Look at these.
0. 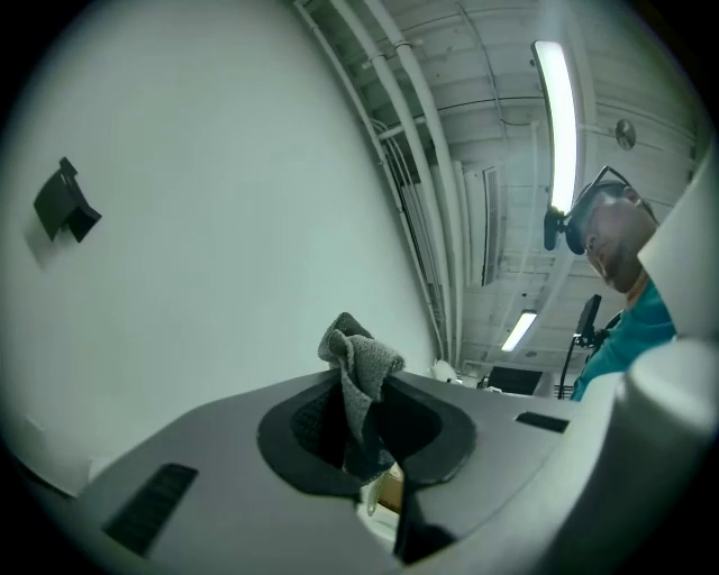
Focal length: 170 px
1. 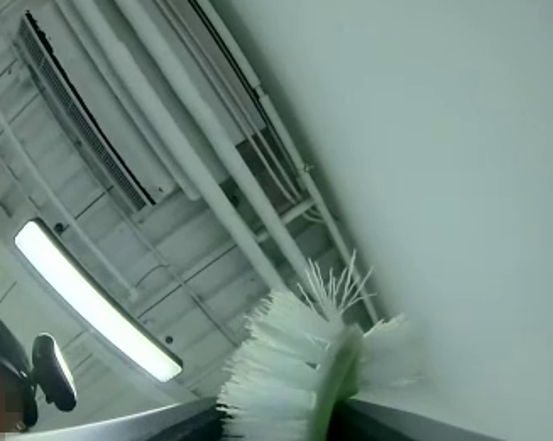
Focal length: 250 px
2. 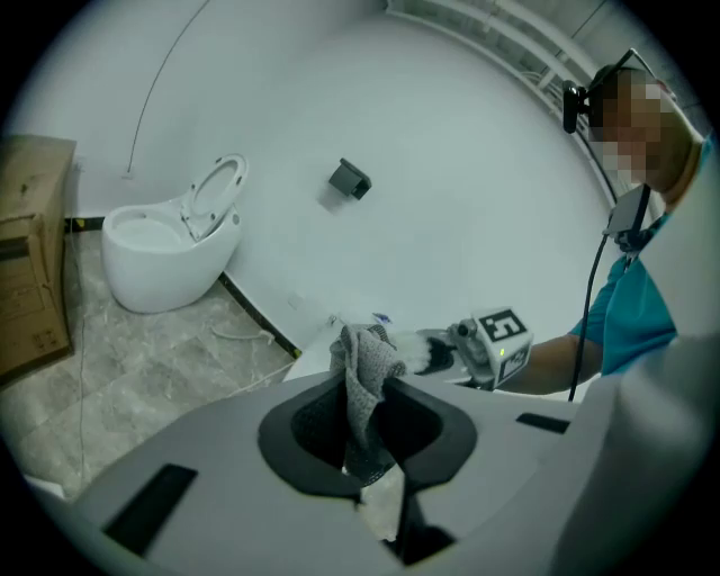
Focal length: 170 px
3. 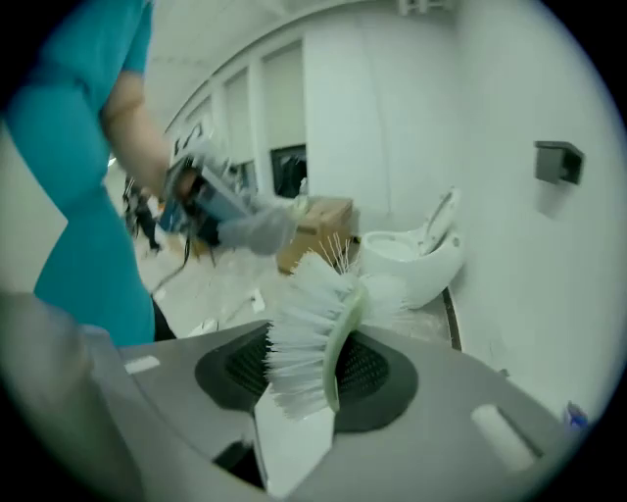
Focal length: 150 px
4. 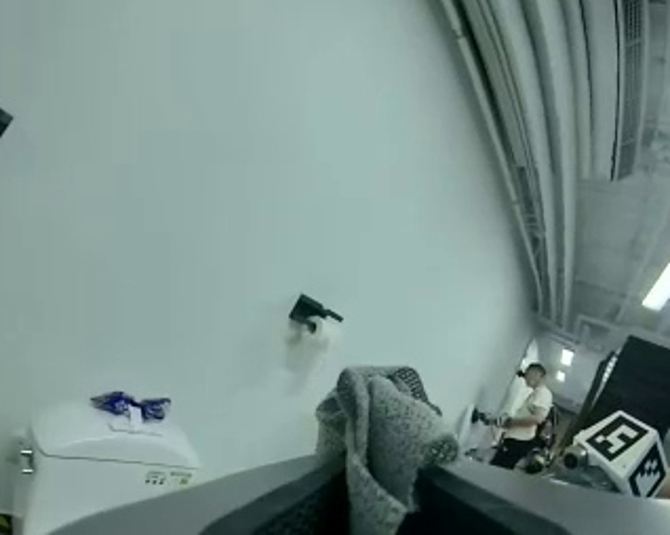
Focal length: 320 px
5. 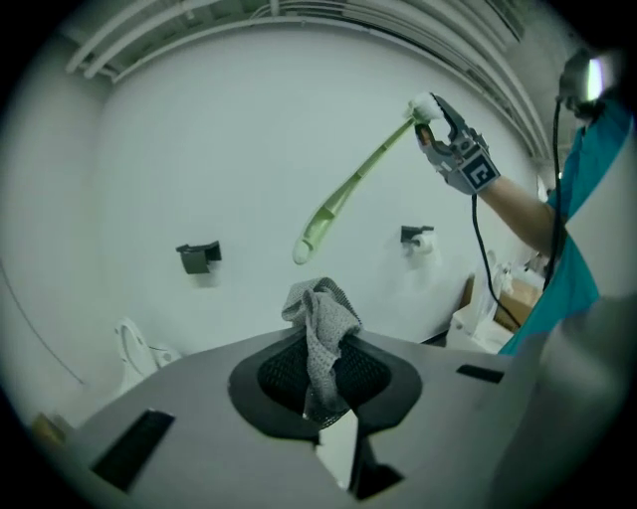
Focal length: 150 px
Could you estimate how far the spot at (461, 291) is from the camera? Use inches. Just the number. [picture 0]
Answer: 70.9
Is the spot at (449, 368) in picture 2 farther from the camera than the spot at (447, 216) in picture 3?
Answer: no
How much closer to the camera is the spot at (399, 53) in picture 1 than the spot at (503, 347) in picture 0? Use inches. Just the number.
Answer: 67.4
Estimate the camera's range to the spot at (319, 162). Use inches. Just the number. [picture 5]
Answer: 25.2
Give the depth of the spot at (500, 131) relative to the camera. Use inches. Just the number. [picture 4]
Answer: 68.5
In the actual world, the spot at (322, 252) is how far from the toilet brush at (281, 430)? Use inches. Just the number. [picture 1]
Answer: 69.4
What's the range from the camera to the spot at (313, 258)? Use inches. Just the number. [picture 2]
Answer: 36.1
